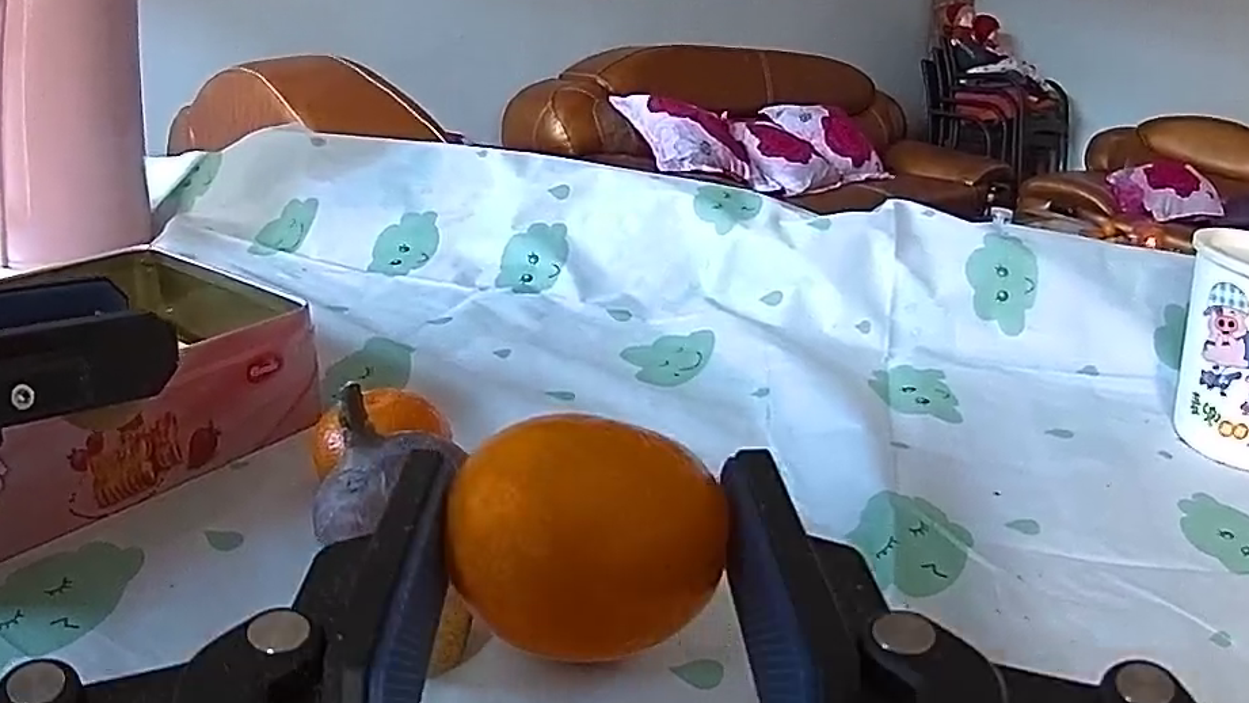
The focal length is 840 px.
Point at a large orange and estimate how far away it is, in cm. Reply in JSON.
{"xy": [583, 532], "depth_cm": 9.8}
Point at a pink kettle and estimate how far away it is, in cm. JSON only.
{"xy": [56, 189], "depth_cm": 48.9}
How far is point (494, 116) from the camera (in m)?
2.98
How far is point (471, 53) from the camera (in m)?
2.87
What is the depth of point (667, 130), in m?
2.69
